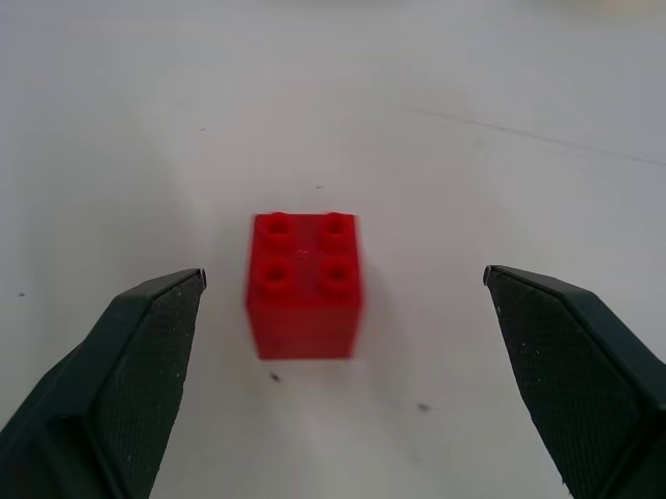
Prompt: How far from the camera would you say the point at (177,251) is, in cm? Answer in JSON.
Response: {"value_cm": 15.9}

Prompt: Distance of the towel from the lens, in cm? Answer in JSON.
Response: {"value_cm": null}

Prompt: Along the viewing direction, how far away is the point at (263,308), in cm? Answer in JSON.
Response: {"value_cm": 10.9}

Prompt: Give a pixel on a red cube, and its distance along the optical axis in cm. Answer in JSON.
Response: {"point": [306, 283], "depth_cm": 11.3}

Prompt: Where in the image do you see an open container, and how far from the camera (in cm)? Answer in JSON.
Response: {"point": null, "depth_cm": null}

